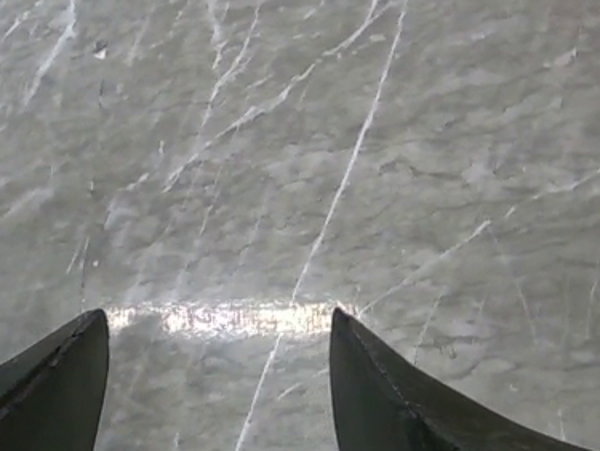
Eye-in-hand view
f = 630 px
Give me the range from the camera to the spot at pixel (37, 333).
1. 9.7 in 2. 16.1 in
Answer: 2
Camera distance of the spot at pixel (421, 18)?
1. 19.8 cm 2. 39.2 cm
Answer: 2
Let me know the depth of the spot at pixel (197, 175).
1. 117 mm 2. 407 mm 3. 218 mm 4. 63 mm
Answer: 2
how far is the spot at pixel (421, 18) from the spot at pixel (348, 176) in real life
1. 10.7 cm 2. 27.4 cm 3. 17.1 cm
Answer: 1
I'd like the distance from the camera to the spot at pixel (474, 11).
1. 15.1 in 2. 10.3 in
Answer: 1
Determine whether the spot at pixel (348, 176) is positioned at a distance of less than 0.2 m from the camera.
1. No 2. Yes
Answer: 1
